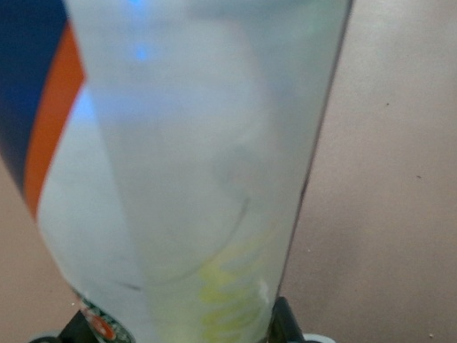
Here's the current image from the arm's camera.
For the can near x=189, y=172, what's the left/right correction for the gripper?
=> Right: 0.6 cm.
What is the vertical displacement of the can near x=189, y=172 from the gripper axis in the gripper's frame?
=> Up: 7.5 cm.
